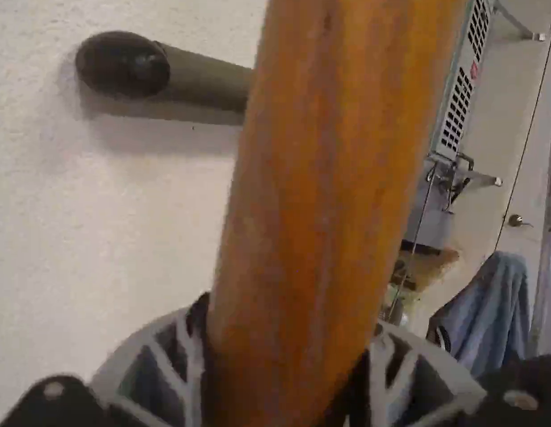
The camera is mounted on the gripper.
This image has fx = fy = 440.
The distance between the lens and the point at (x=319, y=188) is 8.2 centimeters.
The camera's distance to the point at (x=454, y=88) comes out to 113.2 centimeters.
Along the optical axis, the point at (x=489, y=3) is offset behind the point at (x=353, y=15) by 120.7 centimeters.
